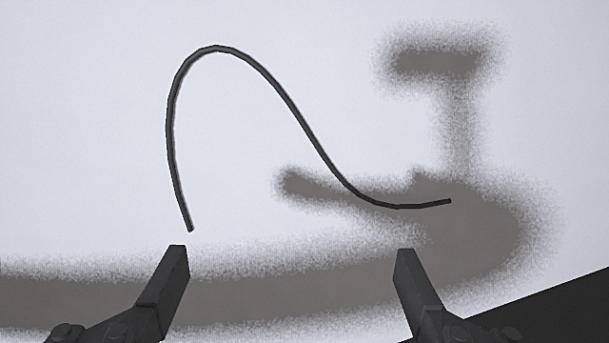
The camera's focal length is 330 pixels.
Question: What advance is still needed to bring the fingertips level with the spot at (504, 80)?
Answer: 12.0 cm

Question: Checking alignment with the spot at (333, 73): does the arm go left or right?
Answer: Right

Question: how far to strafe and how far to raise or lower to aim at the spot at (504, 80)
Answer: Right by 14.1 cm, up by 5.0 cm

